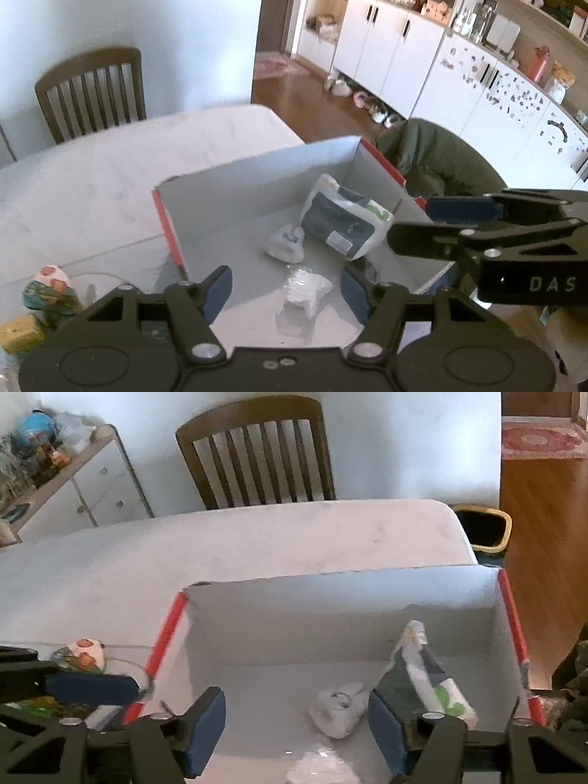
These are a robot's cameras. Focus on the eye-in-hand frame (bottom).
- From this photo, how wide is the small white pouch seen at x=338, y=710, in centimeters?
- roughly 4.2 centimeters
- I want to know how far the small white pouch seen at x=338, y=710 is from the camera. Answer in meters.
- roughly 0.325 meters
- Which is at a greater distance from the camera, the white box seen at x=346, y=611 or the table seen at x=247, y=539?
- the table
